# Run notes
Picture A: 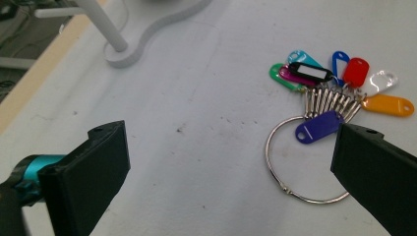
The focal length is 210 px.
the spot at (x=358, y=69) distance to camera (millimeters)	232
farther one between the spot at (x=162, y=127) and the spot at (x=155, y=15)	spot at (x=155, y=15)
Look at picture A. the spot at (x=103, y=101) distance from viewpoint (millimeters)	292
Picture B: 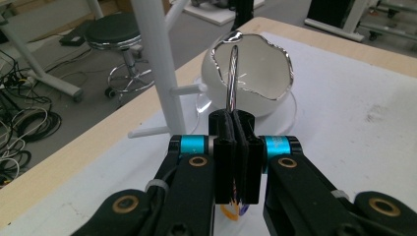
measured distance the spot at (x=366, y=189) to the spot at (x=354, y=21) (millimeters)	1889
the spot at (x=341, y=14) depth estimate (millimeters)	1704
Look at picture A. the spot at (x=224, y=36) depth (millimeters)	301
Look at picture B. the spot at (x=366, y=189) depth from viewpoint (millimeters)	266
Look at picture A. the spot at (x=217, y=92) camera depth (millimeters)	264
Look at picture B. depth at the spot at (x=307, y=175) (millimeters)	65
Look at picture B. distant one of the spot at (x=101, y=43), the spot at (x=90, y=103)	spot at (x=90, y=103)
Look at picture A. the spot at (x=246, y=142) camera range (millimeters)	232
